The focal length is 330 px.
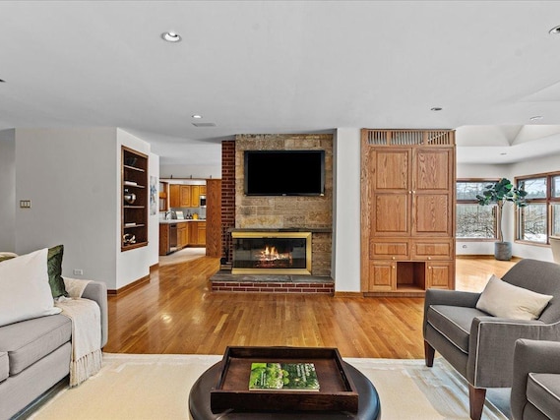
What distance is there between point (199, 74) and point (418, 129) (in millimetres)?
3410

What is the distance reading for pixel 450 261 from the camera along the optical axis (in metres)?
4.90

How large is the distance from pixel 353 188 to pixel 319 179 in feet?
2.09

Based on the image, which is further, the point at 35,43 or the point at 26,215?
the point at 26,215

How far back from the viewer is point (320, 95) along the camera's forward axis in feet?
11.3

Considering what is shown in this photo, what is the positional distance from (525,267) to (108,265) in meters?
4.88

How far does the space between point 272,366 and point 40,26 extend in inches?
97.6

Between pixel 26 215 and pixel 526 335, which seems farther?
pixel 26 215

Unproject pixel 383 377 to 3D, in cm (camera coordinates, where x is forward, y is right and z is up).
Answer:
(250, 77, -125)

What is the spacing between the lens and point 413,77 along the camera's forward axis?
2.94 m

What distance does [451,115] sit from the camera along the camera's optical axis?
163 inches

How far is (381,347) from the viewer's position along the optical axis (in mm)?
3047

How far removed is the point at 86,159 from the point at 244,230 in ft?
8.29

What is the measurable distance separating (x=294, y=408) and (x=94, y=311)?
1883 mm

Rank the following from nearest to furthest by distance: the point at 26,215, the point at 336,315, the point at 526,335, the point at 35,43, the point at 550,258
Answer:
the point at 526,335, the point at 35,43, the point at 336,315, the point at 26,215, the point at 550,258

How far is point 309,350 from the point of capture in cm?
180

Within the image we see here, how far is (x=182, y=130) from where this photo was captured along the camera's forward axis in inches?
195

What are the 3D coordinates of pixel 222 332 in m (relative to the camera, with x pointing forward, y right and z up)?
(3.34, -0.57, -1.23)

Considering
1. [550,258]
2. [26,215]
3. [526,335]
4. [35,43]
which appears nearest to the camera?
[526,335]

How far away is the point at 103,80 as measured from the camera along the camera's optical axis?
299 centimetres

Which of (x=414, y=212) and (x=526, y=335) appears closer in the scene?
(x=526, y=335)

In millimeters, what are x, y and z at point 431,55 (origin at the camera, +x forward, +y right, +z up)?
(2530, 1145, 1167)

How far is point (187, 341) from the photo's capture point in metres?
3.10
